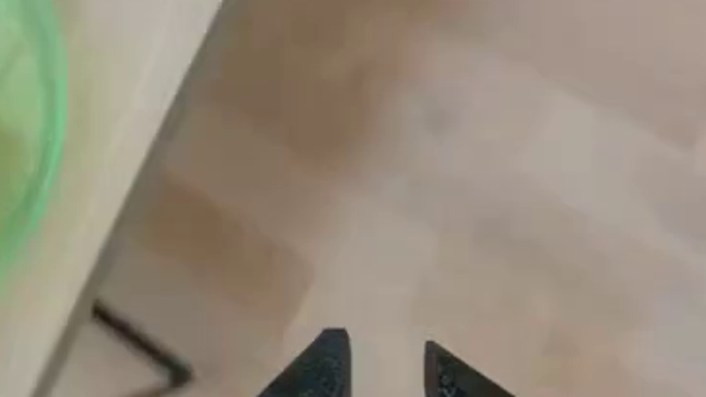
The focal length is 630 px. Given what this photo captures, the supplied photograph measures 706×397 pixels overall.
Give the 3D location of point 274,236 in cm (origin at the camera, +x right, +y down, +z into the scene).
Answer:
(-4.5, 2.2, 35.4)

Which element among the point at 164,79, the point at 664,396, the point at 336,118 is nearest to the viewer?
the point at 164,79

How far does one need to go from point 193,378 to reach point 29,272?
16.3 cm

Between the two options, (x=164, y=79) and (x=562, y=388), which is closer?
(x=164, y=79)

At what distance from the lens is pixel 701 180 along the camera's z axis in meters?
0.301

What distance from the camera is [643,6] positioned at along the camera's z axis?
310mm

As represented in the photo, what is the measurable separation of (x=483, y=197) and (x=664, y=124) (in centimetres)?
9.0

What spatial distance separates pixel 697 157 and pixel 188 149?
10.51 inches

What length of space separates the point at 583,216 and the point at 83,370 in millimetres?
311

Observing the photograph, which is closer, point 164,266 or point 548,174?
point 548,174

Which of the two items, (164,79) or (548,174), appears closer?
(164,79)

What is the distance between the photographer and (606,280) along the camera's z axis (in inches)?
12.17

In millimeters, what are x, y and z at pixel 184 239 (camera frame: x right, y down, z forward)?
(-101, 25, 368)

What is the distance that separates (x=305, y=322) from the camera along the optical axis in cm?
34.7

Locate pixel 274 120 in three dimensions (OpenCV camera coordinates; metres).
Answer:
(-0.045, -0.044, 0.356)

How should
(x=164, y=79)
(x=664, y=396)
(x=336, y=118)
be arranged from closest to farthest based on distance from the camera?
(x=164, y=79) → (x=664, y=396) → (x=336, y=118)

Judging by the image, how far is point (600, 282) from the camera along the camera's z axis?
0.310 metres

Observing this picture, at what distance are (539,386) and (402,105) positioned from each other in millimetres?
161

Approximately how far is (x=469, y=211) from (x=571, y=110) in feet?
0.226

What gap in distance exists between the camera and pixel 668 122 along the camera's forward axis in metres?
0.306

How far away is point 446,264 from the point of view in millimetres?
329

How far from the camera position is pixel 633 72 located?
31.0 centimetres

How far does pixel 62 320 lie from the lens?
0.218 m
